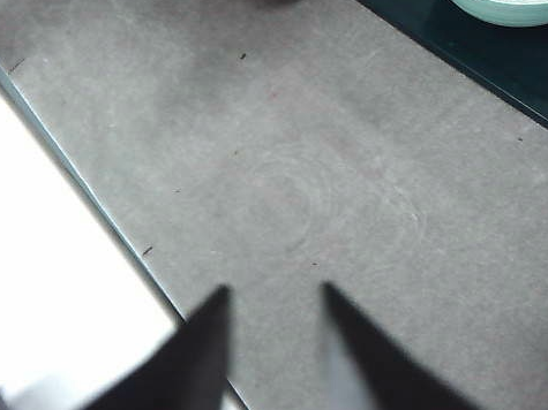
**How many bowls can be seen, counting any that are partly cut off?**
Just one.

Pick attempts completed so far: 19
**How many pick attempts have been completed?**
So far, 19 pick attempts have been completed.

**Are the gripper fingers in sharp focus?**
No, the dark shapes at the bottom edge are blurry.

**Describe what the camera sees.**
The view is mostly a worn grey surface with faint circular marks and small dark specks. A bright white area lies along the left side, and part of a pale green bowl shows on a dark surface at the top right. Blurry dark gripper fingers reach in from the bottom.

**So how far away from us is the green bowl @ (512, 12) in this picture? Measure in centimetres. Digits only.**
27.4

